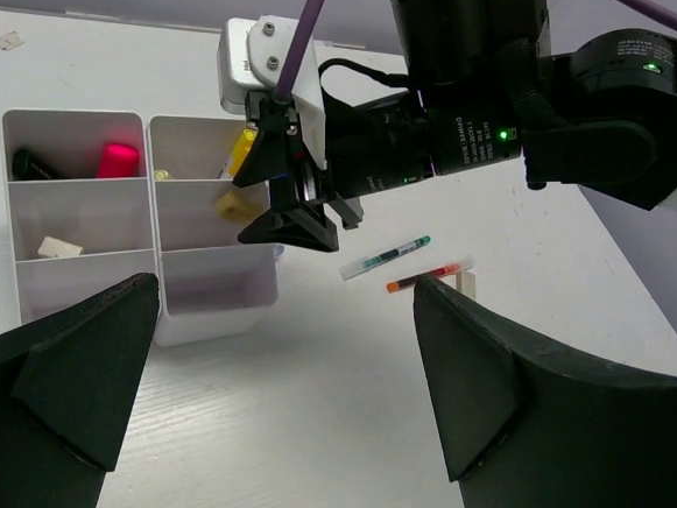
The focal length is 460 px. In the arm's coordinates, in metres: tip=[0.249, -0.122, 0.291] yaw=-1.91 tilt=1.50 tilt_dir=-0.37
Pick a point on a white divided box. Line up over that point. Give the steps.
White divided box: pixel (134, 225)
Going straight down, the gripper lands at: (163, 438)
Error right in the image ≈ -0.058 m
Error up in the image ≈ 0.160 m
Image right, in the arm's axes = (cos(yaw), sin(yaw)) = (cos(-1.91), sin(-1.91)) = (-0.333, -0.943)
Image up, in the arm's axes = (-sin(yaw), cos(yaw)) = (0.943, -0.333)
Move = error right * image right + error up * image up = -0.058 * (-0.333, -0.943) + 0.160 * (0.943, -0.333) = (0.170, 0.001) m
New position = tip + move = (0.249, -0.122) + (0.170, 0.001) = (0.419, -0.121) m
Length of the move = sqrt(0.170^2 + 0.001^2) = 0.170 m
Lined up to begin with (within 0.02 m)? 0.170 >= 0.02, so no
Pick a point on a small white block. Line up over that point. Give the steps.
Small white block: pixel (54, 248)
Going straight down, the gripper lands at: (163, 438)
Error right in the image ≈ -0.112 m
Error up in the image ≈ 0.119 m
Image right, in the arm's axes = (cos(yaw), sin(yaw)) = (cos(-1.91), sin(-1.91)) = (-0.333, -0.943)
Image up, in the arm's axes = (-sin(yaw), cos(yaw)) = (0.943, -0.333)
Move = error right * image right + error up * image up = -0.112 * (-0.333, -0.943) + 0.119 * (0.943, -0.333) = (0.150, 0.066) m
New position = tip + move = (0.249, -0.122) + (0.150, 0.066) = (0.399, -0.056) m
Length of the move = sqrt(0.150^2 + 0.066^2) = 0.164 m
Lined up to begin with (within 0.02 m)? 0.164 >= 0.02, so no
